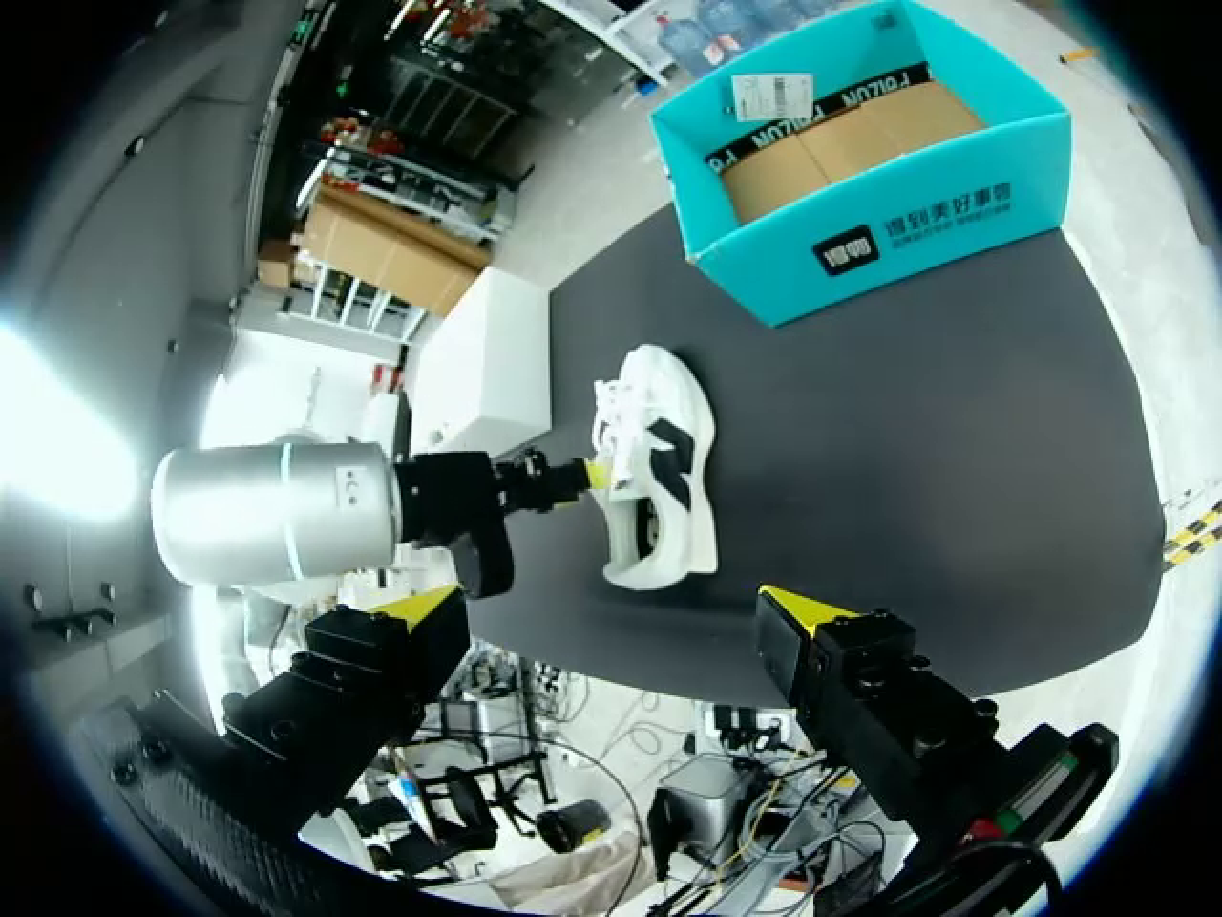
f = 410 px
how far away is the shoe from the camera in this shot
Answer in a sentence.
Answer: It's 16.0 in away.
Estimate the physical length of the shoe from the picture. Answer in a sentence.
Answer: I'd put the shoe at 11.1 in.
